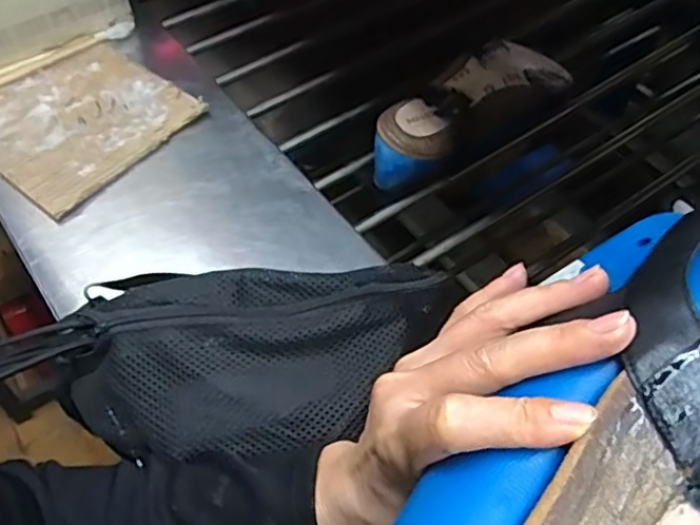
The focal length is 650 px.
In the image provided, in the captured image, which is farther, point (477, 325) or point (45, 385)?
point (45, 385)

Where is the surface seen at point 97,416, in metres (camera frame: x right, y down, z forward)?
(-0.162, 0.099, 0.417)

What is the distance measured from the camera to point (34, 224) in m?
0.544

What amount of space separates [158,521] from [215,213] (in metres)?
0.300

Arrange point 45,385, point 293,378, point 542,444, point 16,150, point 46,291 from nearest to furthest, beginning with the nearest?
point 542,444, point 293,378, point 45,385, point 46,291, point 16,150

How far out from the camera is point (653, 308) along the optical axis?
212mm

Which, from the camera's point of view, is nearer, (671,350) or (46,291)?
(671,350)

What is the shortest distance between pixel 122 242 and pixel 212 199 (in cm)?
8.4

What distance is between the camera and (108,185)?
0.573m

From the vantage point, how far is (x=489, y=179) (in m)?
0.976

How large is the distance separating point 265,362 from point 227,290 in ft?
0.168

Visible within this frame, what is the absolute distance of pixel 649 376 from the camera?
198mm

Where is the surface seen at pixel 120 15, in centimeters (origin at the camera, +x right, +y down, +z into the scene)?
(-24.3, -26.2, 69.0)

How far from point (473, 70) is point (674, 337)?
49.1 cm

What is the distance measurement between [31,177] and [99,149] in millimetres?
63

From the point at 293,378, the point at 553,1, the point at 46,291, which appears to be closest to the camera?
the point at 293,378

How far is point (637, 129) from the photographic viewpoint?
69.0 centimetres

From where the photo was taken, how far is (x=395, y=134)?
0.587 m

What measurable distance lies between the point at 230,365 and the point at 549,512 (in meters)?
0.255

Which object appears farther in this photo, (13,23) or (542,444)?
(13,23)

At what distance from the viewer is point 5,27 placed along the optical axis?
638 millimetres

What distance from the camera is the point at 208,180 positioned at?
584 mm

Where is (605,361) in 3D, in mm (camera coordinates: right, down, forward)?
(83, 32, 212)
